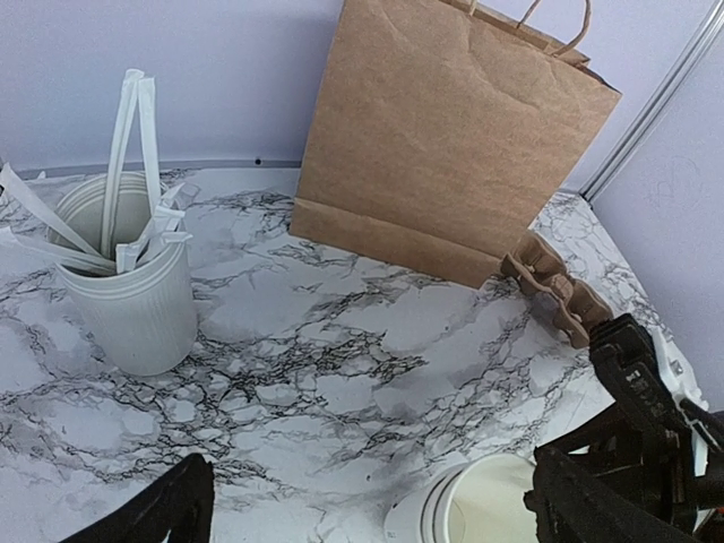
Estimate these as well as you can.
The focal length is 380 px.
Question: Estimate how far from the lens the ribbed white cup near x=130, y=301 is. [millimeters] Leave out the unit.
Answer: 222

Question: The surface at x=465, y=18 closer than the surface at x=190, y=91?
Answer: yep

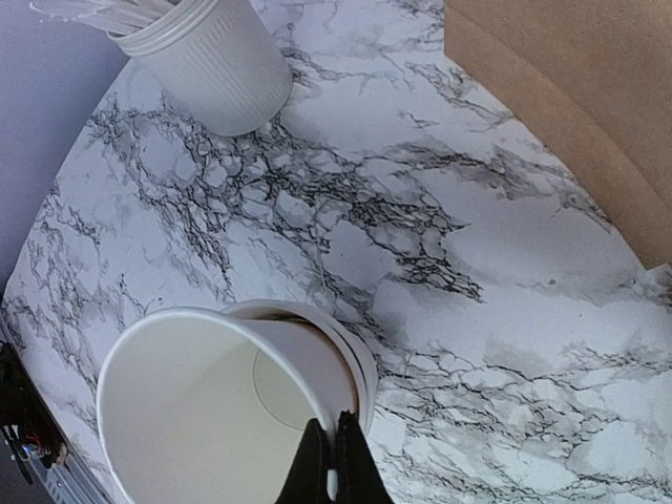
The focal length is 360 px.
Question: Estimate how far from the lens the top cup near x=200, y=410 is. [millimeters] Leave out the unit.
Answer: 140

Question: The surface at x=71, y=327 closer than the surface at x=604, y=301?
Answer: nope

